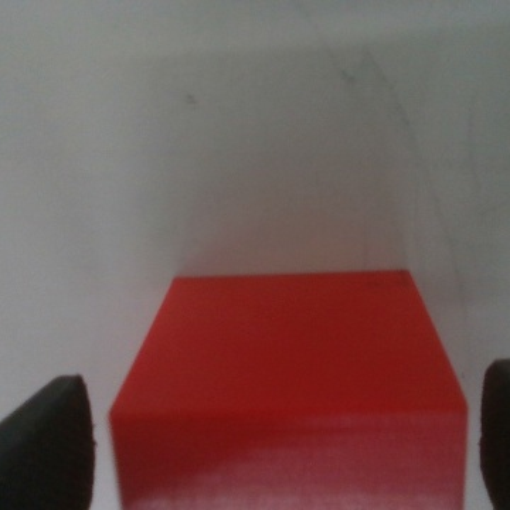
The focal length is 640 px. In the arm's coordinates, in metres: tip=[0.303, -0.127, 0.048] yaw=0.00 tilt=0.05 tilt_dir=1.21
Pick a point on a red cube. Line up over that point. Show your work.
Red cube: pixel (293, 376)
Where the gripper would land: (292, 422)
Gap right in the image ≈ 0.000 m
Gap up in the image ≈ 0.014 m
Image right, in the arm's axes = (cos(yaw), sin(yaw)) = (cos(0.00), sin(0.00)) = (1.000, 0.000)
Image up, in the arm's axes = (-sin(yaw), cos(yaw)) = (0.000, 1.000)
Move = gap right × image right + gap up × image up = 0.000 × (1.000, 0.000) + 0.014 × (0.000, 1.000) = (0.000, 0.014) m
New position = tip + move = (0.303, -0.127) + (0.000, 0.014) = (0.303, -0.113) m
Distance to move = √(0.000² + 0.014²) = 0.014 m
Already lined up (within 0.02 m)? 0.014 < 0.02, so yes
